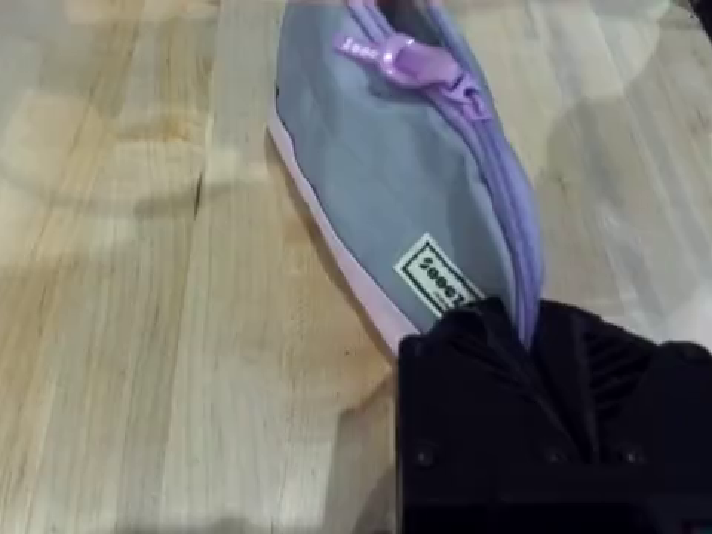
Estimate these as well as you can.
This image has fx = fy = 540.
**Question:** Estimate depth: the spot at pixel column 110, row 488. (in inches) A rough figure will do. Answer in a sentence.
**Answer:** The spot at pixel column 110, row 488 sits 8 in from the camera.

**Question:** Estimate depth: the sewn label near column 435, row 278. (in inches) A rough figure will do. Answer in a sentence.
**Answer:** The sewn label near column 435, row 278 sits 8 in from the camera.

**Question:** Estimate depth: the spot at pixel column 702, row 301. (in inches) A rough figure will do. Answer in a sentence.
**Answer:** The spot at pixel column 702, row 301 sits 12 in from the camera.

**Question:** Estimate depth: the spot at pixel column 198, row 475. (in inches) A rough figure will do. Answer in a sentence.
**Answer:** The spot at pixel column 198, row 475 sits 9 in from the camera.

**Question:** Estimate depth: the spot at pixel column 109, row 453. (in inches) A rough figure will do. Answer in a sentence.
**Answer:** The spot at pixel column 109, row 453 sits 9 in from the camera.

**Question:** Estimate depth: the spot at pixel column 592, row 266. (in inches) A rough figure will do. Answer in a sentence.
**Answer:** The spot at pixel column 592, row 266 sits 12 in from the camera.

